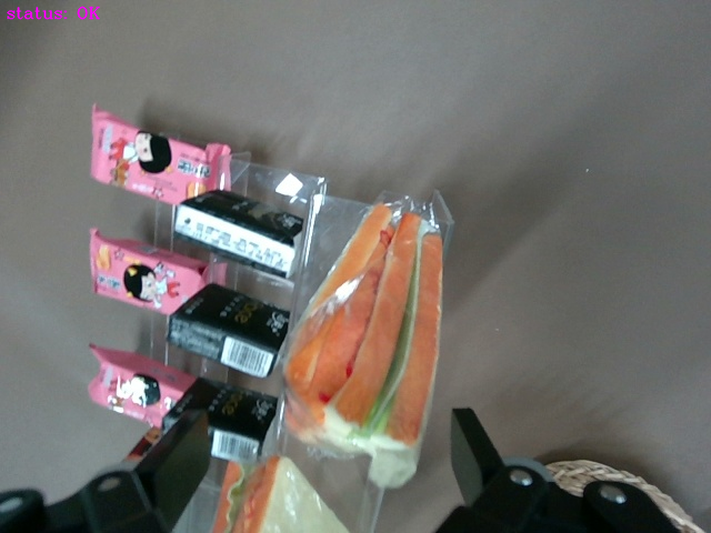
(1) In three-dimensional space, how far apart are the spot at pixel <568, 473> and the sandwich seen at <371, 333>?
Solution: Approximately 33.7 centimeters
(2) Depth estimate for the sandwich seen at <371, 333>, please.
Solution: Approximately 15.6 centimeters
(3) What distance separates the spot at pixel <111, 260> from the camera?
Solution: Approximately 35.2 centimeters
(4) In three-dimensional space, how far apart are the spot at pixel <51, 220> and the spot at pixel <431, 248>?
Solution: Approximately 41.4 centimeters
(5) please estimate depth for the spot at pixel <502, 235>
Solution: Approximately 36.7 centimeters
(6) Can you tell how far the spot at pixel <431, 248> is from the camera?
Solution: Approximately 20.4 centimeters
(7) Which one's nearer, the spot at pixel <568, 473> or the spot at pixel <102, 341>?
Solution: The spot at pixel <568, 473>
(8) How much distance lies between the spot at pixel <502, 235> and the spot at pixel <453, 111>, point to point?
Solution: Approximately 11.2 centimeters
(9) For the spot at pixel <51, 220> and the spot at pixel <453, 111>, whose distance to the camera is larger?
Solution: The spot at pixel <51, 220>
